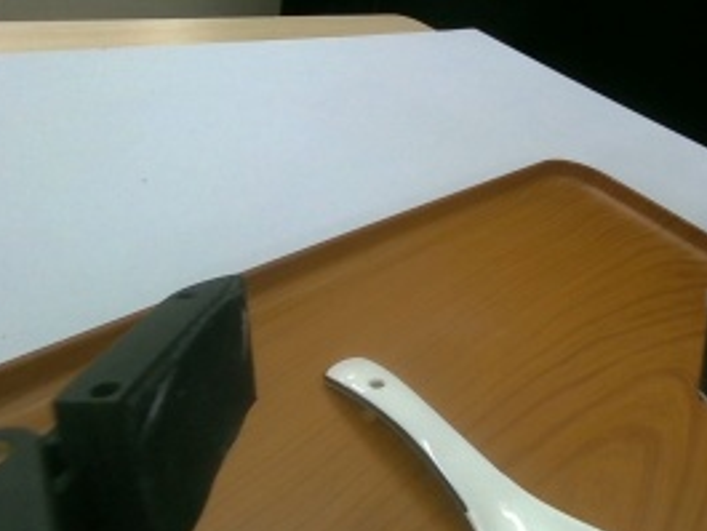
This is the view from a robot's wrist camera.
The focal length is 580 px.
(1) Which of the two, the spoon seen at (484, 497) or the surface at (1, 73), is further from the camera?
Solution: the surface at (1, 73)
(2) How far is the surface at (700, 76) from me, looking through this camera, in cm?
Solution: ~98.8 cm
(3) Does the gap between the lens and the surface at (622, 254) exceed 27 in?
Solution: nope
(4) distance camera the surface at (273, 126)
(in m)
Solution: ~0.347 m
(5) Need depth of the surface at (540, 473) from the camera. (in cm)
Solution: ~18.7 cm
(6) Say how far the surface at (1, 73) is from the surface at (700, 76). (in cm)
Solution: ~107.7 cm
